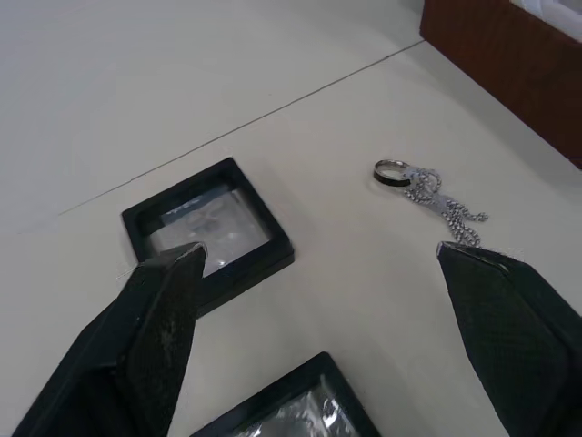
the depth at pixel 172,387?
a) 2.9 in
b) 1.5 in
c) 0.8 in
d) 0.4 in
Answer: a)
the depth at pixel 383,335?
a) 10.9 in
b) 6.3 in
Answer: b)
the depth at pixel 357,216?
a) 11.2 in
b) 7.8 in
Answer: b)
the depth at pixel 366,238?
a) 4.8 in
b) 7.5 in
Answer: b)
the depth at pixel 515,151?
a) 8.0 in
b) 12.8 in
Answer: a)
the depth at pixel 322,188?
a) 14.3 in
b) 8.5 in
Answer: b)
